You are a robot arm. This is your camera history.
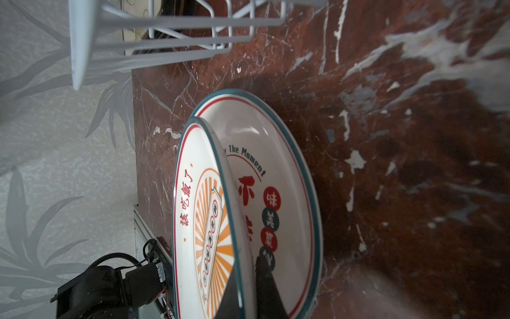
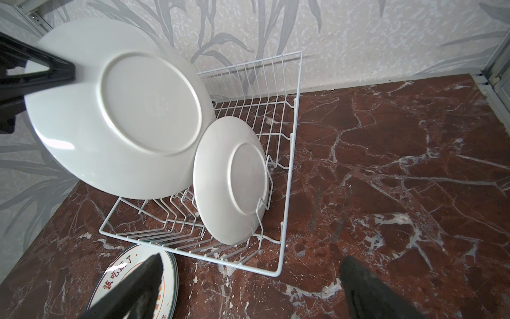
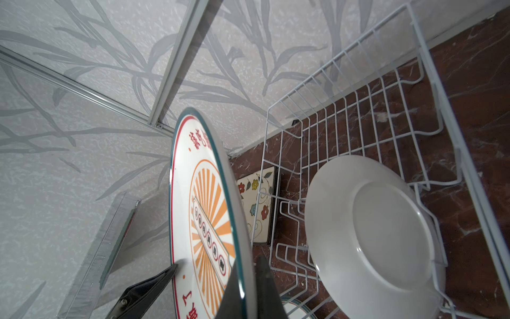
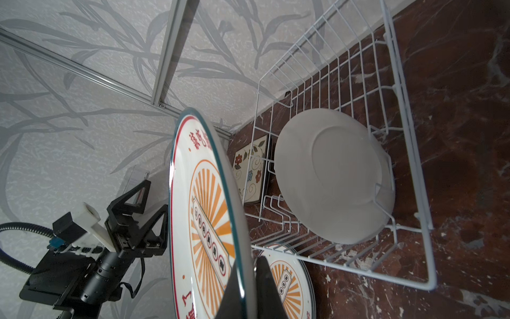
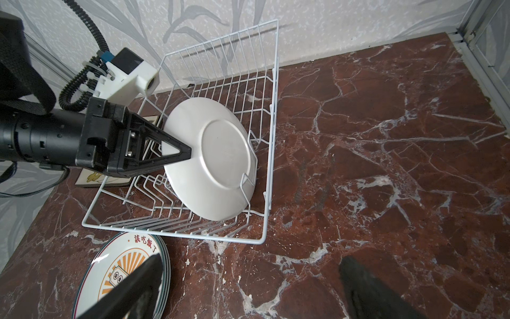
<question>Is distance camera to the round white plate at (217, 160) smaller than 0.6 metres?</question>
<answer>Yes</answer>
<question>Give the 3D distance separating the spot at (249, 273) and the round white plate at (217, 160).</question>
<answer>0.187 metres</answer>
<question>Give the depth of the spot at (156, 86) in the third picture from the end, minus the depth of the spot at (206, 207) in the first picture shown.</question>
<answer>0.441 metres</answer>
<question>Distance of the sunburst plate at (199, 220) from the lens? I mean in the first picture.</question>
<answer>0.194 metres</answer>
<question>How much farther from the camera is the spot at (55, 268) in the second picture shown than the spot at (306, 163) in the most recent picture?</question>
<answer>0.105 metres</answer>
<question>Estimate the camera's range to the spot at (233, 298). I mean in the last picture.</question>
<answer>0.293 metres</answer>
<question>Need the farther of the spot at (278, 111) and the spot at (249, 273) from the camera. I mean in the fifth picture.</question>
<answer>The spot at (278, 111)</answer>
